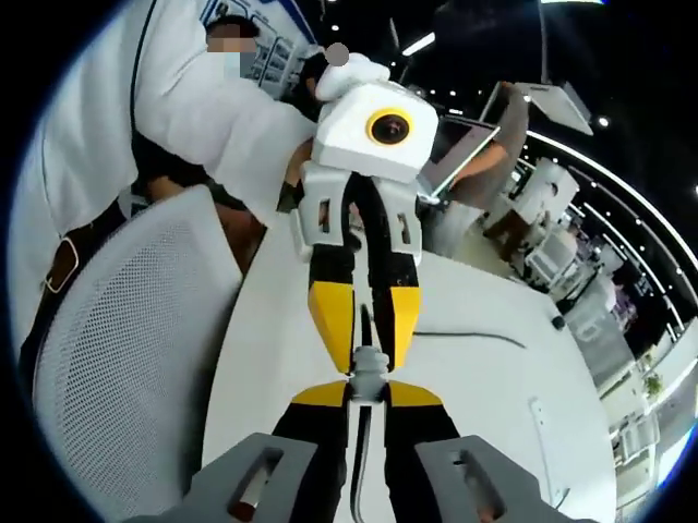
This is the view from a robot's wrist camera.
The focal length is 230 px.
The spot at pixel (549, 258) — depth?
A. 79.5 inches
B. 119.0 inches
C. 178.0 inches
A
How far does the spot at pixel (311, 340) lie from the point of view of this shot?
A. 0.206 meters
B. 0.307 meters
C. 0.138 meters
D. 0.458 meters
B
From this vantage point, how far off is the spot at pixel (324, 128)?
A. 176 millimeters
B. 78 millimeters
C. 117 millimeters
C
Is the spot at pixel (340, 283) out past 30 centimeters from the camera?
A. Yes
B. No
B
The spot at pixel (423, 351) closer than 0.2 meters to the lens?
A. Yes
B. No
B
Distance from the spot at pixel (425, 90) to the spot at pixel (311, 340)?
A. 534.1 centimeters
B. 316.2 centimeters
A
